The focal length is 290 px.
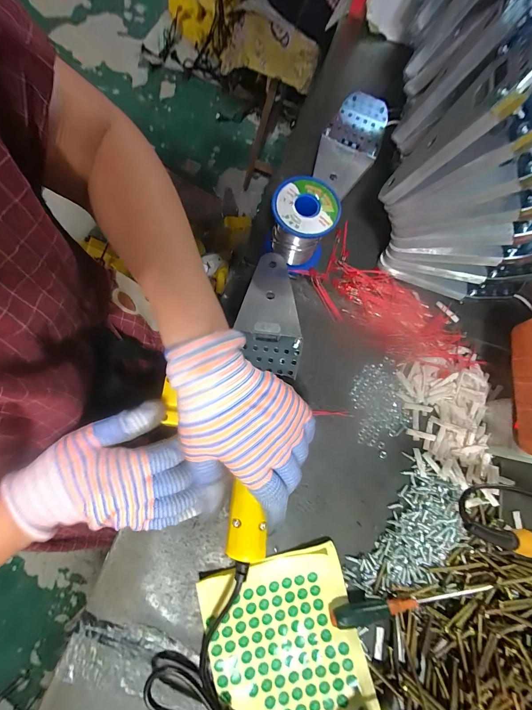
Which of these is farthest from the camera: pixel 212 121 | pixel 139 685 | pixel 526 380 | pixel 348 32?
pixel 212 121

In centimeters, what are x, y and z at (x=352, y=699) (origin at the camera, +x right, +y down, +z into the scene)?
(7.3, 29.4, 21.9)

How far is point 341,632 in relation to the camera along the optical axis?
9.26 inches

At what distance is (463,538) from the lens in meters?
0.269

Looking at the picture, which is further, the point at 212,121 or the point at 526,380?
the point at 212,121

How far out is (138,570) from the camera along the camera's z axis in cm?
23.2

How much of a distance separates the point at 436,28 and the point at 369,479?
462 millimetres

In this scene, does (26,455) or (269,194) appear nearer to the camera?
(26,455)

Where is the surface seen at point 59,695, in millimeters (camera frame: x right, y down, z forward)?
(-172, 285, 196)

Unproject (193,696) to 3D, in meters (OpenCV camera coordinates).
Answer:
(-0.061, 0.292, 0.209)

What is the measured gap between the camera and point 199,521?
0.822 ft

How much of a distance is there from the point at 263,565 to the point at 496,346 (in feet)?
1.123

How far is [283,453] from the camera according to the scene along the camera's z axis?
0.678ft

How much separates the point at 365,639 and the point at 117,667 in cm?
21.8

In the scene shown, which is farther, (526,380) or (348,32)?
(348,32)

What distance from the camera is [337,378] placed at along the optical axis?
1.016 feet

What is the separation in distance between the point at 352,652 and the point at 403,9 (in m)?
0.777

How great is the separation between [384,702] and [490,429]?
0.262 metres

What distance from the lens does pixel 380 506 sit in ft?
0.906

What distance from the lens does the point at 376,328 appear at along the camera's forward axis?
33.0 centimetres

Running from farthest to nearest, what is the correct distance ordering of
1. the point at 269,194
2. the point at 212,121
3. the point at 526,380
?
the point at 212,121 → the point at 269,194 → the point at 526,380

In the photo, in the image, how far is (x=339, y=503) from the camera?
0.272 metres

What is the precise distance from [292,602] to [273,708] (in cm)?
8.0
